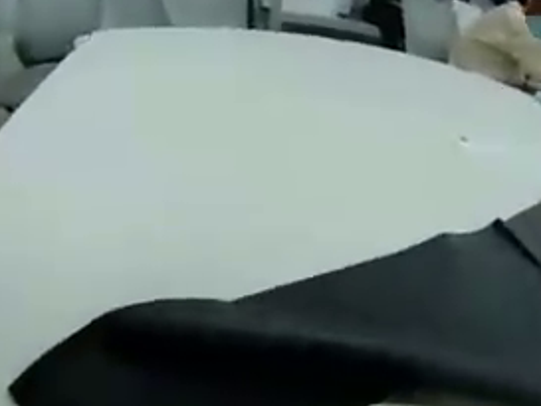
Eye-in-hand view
point column 26, row 101 distance from lens = 0.401 m
point column 504, row 139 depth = 0.524 m
the dark grey sleeve seen at column 314, row 379 → point column 504, row 139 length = 0.519 m
